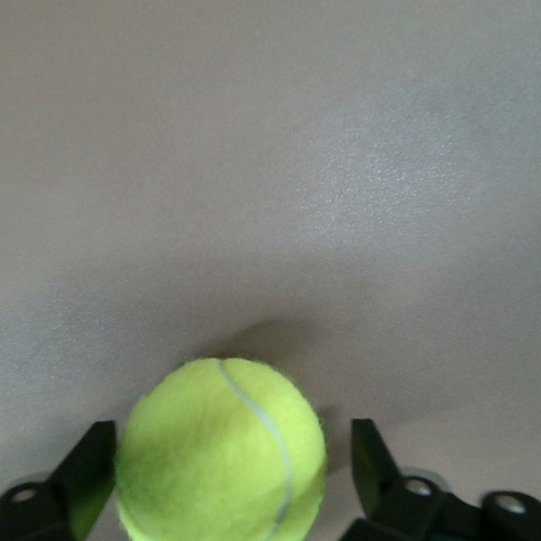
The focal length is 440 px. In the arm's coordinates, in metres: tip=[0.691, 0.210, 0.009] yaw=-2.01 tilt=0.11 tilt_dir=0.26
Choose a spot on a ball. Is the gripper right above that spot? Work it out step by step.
Ball: pixel (221, 450)
Spot straight below the gripper: (234, 431)
Offset right in the image: about 0.002 m
Offset up in the image: about 0.012 m (measured in the arm's xy plane; from this camera angle, the point appears below the landing spot)
Image right, in the arm's axes = (cos(yaw), sin(yaw)) = (cos(-2.01), sin(-2.01)) = (-0.425, -0.905)
Image up, in the arm's axes = (-sin(yaw), cos(yaw)) = (0.905, -0.425)
Move = offset right * image right + offset up * image up = 0.002 * (-0.425, -0.905) + 0.012 * (0.905, -0.425) = (0.010, -0.007) m
New position = tip + move = (0.691, 0.210) + (0.010, -0.007) = (0.701, 0.203) m
Distance to move = sqrt(0.010^2 + (-0.007)^2) = 0.012 m
Lined up (within 0.02 m)? 0.012 < 0.02, so yes
